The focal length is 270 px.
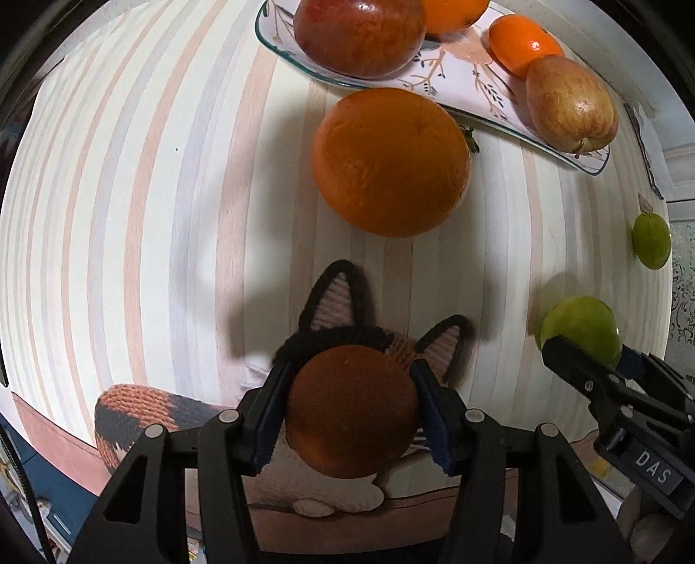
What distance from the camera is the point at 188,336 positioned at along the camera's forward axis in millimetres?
118

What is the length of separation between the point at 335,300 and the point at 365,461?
7.3cm

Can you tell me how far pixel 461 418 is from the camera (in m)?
0.07

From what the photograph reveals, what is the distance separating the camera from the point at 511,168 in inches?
5.12

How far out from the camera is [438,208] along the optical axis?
0.281 ft

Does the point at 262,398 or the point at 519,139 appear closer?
the point at 262,398

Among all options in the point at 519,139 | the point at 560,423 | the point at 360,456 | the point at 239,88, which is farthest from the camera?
the point at 560,423

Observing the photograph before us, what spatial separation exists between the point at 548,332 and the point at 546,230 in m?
0.07

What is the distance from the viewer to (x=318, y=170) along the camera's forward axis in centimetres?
8.8

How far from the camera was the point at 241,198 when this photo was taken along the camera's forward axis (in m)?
0.12

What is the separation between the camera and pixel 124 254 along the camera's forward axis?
110mm

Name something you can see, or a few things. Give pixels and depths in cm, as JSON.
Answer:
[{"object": "large orange", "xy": [391, 163], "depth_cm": 7.6}, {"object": "small orange", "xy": [352, 410], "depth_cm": 8.1}, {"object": "striped counter", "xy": [173, 195], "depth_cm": 11.1}, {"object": "knitted fox toy", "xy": [342, 313], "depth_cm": 12.6}]

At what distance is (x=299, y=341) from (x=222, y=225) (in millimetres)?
68

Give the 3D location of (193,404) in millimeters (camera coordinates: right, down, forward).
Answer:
(-87, 61, 120)

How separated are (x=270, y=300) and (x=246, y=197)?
5.2cm

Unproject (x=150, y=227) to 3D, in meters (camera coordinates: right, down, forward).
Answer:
(-0.107, -0.036, 0.111)

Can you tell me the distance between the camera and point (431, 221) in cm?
9.1

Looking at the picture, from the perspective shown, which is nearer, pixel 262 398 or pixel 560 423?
pixel 262 398
